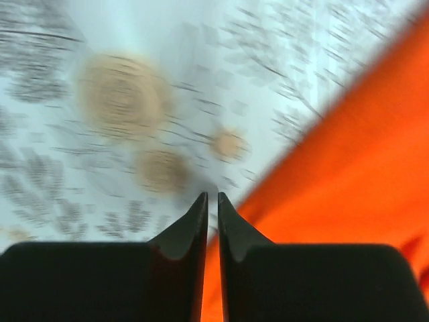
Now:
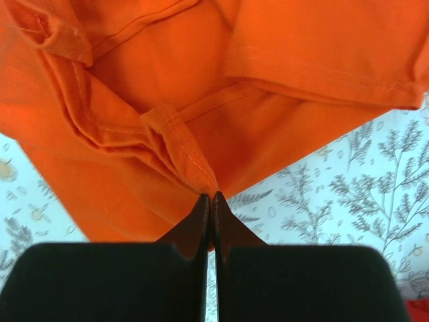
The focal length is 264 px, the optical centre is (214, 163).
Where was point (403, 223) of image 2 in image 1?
out of view
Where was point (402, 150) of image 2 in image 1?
out of view
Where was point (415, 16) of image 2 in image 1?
out of view
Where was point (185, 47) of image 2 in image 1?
out of view
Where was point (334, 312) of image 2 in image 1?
on the gripper
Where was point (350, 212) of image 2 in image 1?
out of view
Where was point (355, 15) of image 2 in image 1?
out of view
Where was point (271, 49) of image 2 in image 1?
out of view
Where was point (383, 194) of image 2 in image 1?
out of view
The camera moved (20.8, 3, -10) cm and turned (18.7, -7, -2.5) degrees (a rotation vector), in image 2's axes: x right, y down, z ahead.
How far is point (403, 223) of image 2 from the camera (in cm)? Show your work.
Same point in image 1: out of view, so can't triangulate
Depth ≈ 22.5 cm
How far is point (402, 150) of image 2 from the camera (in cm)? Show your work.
Same point in image 1: out of view, so can't triangulate
Depth ≈ 21.1 cm
